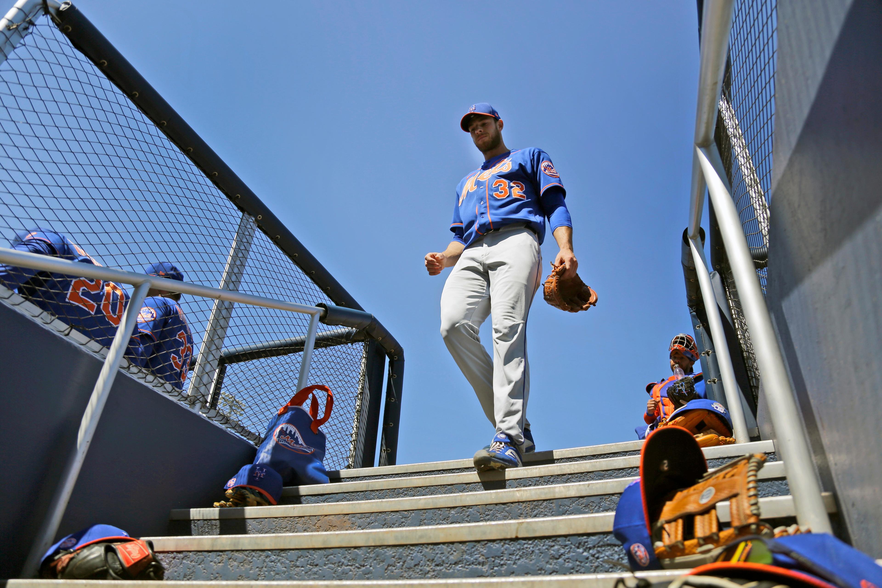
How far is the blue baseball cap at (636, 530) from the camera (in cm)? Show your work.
Opposite edges: (629, 483), (651, 569)
Physical size ~ 17.4 cm
Apparent size = sqrt((651 - 629)**2 + (569 - 483)**2) = 89 px
Focal length ~ 580 px
Distance from the camera = focal length * physical size / apparent size = 580 * 17.4 / 89 = 113.4 cm
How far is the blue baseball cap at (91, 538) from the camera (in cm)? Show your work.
Opposite edges: (41, 558), (128, 534)
Physical size ~ 26.1 cm
Apparent size = sqrt((128 - 41)**2 + (558 - 534)**2) = 90 px
Distance from the camera = focal length * physical size / apparent size = 580 * 26.1 / 90 = 168.2 cm
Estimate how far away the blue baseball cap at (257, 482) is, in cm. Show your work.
Opposite edges: (228, 481), (281, 496)
Physical size ~ 22.9 cm
Apparent size = sqrt((281 - 228)**2 + (496 - 481)**2) = 55 px
Distance from the camera = focal length * physical size / apparent size = 580 * 22.9 / 55 = 241.5 cm
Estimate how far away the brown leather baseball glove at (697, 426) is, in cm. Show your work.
Opposite edges: (662, 425), (735, 442)
Physical size ~ 31.0 cm
Apparent size = sqrt((735 - 662)**2 + (442 - 425)**2) = 75 px
Distance from the camera = focal length * physical size / apparent size = 580 * 31.0 / 75 = 239.7 cm
